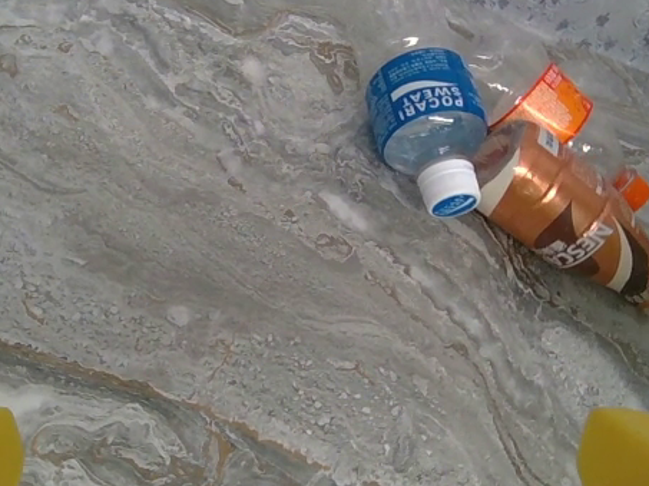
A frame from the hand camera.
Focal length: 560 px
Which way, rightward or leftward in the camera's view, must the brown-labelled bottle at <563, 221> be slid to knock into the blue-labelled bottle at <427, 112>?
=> Leftward
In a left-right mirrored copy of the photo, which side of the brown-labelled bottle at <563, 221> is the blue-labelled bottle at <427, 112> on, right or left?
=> Right
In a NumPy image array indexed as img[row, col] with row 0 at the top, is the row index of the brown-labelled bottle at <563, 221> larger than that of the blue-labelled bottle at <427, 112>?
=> Yes
